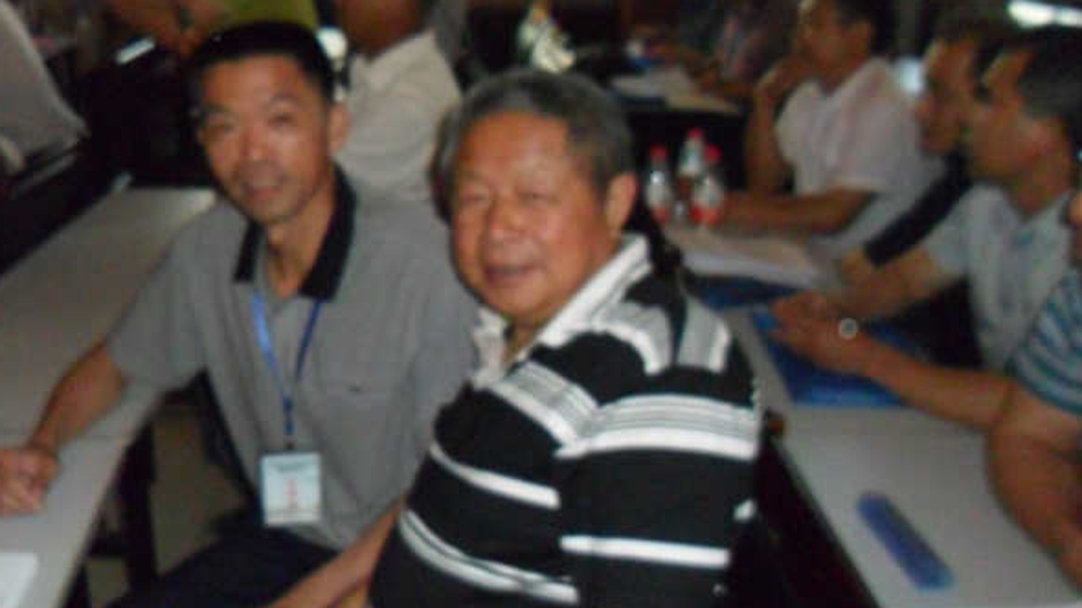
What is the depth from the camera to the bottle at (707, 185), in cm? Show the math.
Edges: (715, 147), (699, 225)
Real span parallel to the image plane ~ 17.7 cm
Span in pixels = sqrt((715 - 699)**2 + (225 - 147)**2) = 80 px
Focal length ~ 1090 px
Depth = focal length * real span / span in pixels = 1090 * 17.7 / 80 = 241.2 cm
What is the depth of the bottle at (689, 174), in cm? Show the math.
Edges: (699, 128), (685, 212)
Real span parallel to the image plane ~ 19.3 cm
Span in pixels = sqrt((699 - 685)**2 + (212 - 128)**2) = 85 px
Depth = focal length * real span / span in pixels = 1090 * 19.3 / 85 = 247.5 cm
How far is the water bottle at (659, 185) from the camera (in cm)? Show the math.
Edges: (660, 144), (660, 223)
Real span parallel to the image plane ~ 17.5 cm
Span in pixels = 223 - 144 = 79 px
Depth = focal length * real span / span in pixels = 1090 * 17.5 / 79 = 241.5 cm
